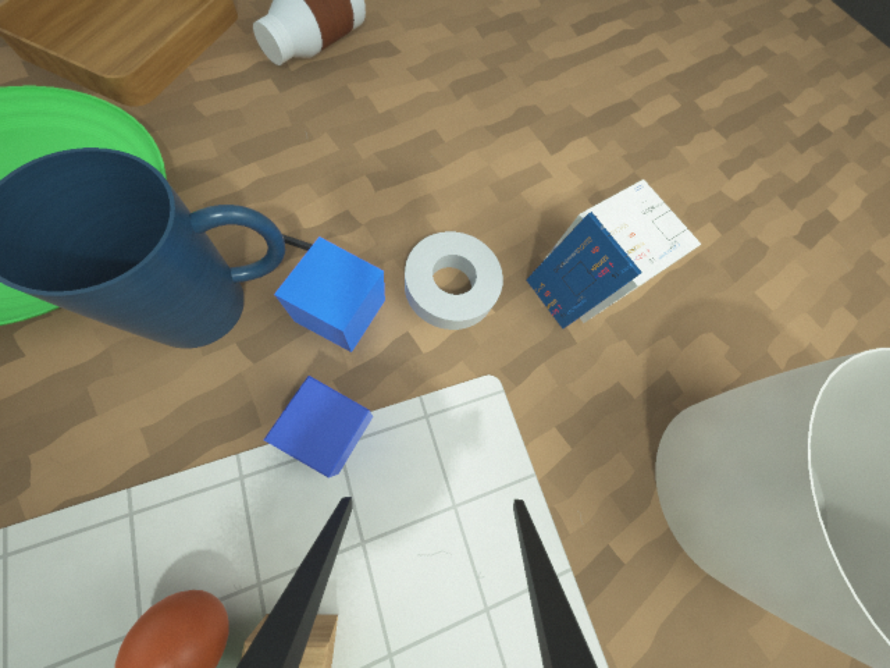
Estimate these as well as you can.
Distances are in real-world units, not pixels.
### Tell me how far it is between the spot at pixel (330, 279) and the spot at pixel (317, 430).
87 mm

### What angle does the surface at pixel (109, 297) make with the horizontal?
88°

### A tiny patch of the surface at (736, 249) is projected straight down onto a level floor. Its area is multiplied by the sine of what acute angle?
90°

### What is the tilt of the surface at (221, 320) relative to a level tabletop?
85°

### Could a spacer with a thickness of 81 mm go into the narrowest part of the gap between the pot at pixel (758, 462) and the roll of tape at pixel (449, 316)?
yes

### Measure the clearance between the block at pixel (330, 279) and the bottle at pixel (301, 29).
192 mm

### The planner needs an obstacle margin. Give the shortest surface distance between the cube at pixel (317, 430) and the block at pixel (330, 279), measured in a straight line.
30 mm

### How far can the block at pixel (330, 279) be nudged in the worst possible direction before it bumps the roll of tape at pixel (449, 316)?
16 mm

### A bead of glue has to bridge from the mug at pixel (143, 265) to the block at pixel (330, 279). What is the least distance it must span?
13 mm

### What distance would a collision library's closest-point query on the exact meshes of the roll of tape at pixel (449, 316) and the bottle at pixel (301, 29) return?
202 mm

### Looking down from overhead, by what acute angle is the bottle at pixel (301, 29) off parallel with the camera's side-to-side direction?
53°

